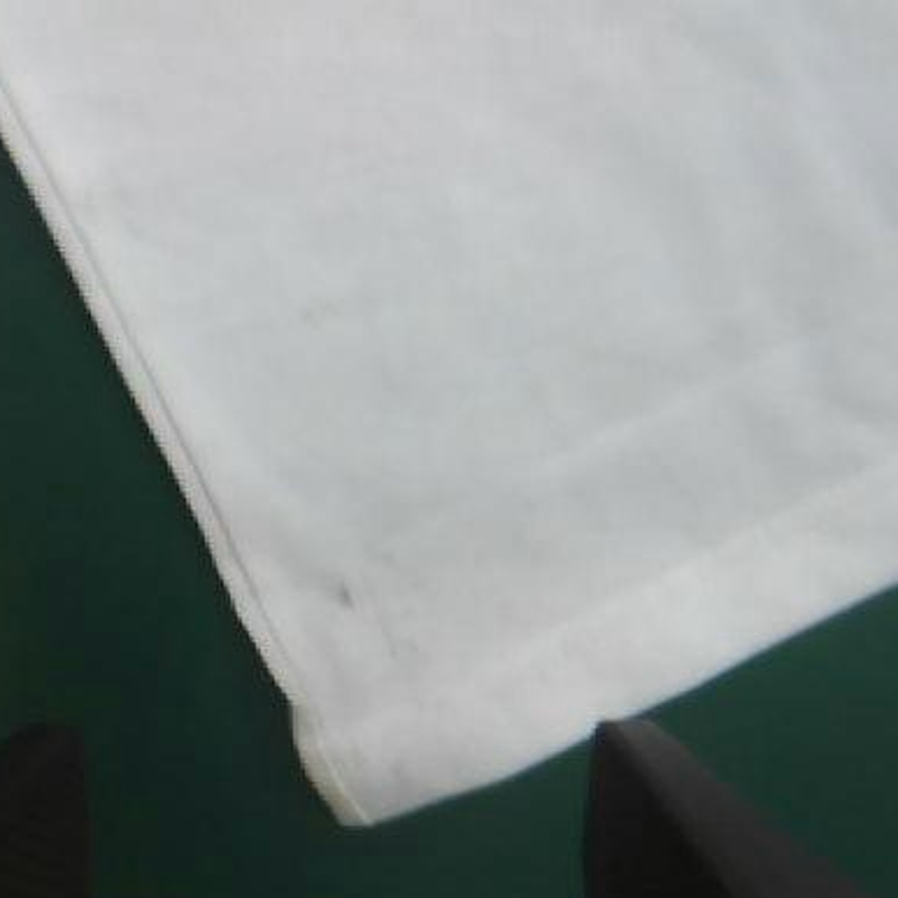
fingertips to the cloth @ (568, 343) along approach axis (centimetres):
9
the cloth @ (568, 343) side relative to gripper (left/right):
right
